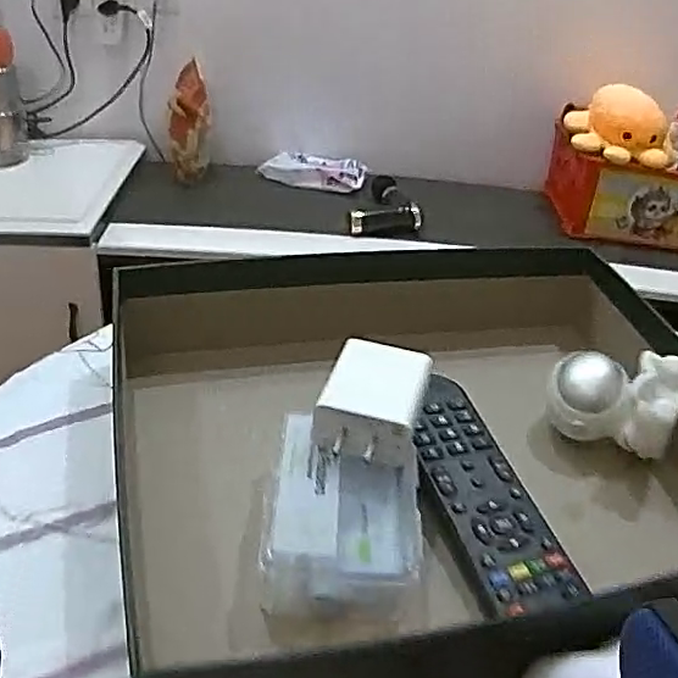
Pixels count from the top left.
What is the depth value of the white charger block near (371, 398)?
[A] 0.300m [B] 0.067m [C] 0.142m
A
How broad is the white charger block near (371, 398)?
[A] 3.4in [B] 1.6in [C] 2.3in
B
